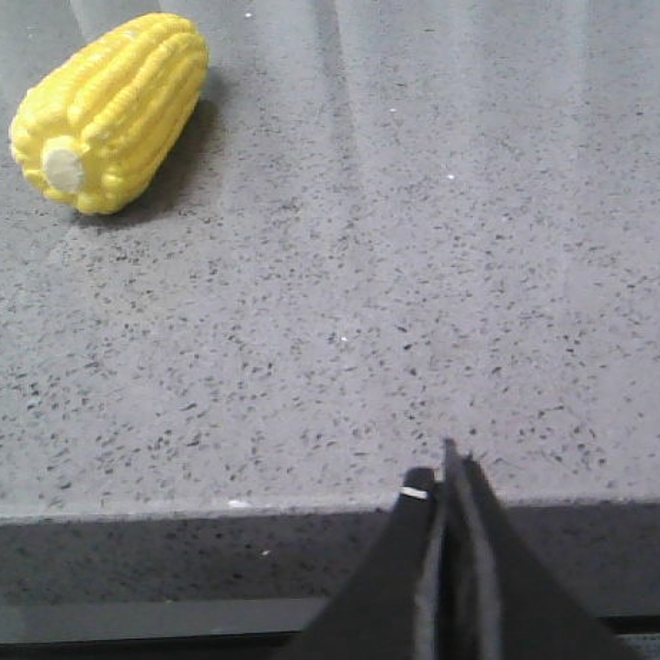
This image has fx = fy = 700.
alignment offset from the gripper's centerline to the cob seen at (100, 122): 123 millimeters left, 50 millimeters up
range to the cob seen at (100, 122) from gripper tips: 211 millimeters
